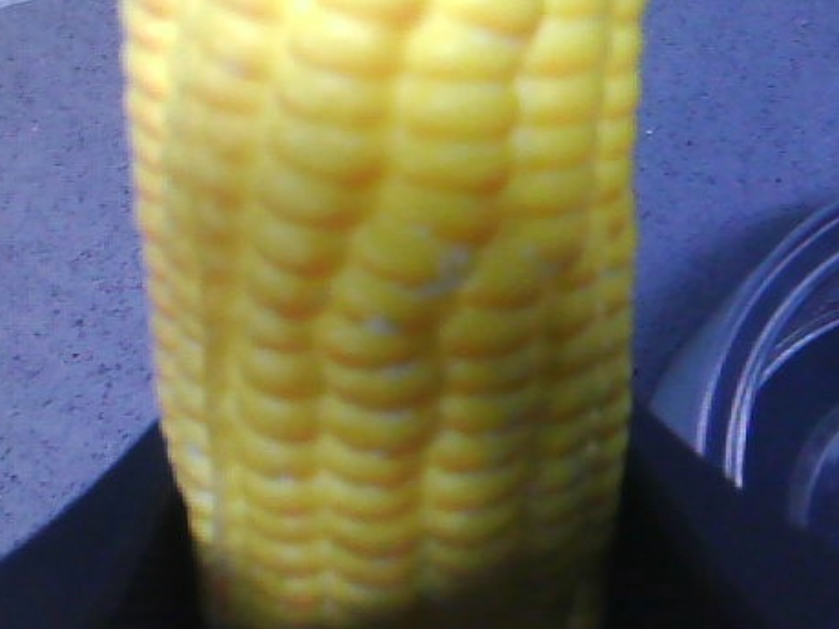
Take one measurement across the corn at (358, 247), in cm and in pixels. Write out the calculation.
Actual size ≈ 4.5 cm
Edges: (145, 247), (631, 247)
Apparent size = 631 - 145 = 486 px
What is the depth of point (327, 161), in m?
0.07
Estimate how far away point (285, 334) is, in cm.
7.8
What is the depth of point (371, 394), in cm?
7.8
